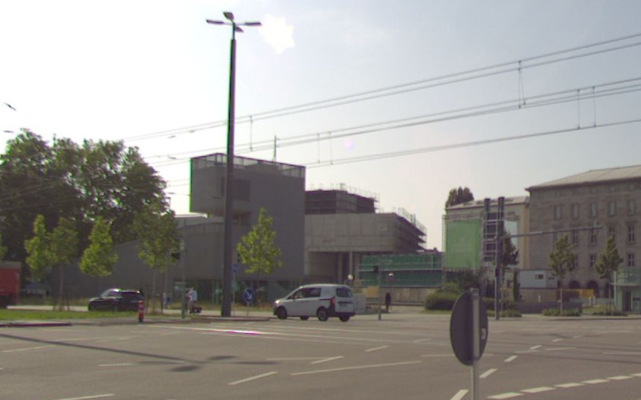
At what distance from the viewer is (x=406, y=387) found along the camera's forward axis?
11216 mm

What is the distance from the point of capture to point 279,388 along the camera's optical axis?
11.6 metres

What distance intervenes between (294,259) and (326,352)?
59.6 m

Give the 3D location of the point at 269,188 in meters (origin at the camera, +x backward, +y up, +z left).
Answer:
(-76.41, 0.95, 4.47)

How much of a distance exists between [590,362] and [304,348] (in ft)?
23.1

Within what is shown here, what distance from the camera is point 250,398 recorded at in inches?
423

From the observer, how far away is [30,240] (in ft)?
283

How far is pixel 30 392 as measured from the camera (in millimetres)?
11802

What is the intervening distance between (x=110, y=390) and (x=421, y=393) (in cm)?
446

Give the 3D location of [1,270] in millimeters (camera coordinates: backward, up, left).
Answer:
(-63516, -5233, 22816)

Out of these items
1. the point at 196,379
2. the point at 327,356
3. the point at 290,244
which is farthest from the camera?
the point at 290,244

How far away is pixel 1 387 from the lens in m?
12.4

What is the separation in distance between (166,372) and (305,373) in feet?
7.70

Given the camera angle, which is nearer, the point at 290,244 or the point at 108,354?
the point at 108,354

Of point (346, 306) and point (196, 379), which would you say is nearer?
point (196, 379)

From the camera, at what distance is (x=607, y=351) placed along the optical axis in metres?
17.9

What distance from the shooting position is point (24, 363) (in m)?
15.8

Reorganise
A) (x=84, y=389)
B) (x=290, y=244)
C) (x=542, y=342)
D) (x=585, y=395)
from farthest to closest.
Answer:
(x=290, y=244)
(x=542, y=342)
(x=84, y=389)
(x=585, y=395)

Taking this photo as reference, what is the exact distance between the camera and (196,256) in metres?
74.7

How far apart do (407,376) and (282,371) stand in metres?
2.38

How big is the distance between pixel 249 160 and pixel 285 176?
415 centimetres

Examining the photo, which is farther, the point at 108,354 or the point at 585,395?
the point at 108,354

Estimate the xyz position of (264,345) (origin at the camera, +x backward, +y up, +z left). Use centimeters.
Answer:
(-2016, -354, 136)
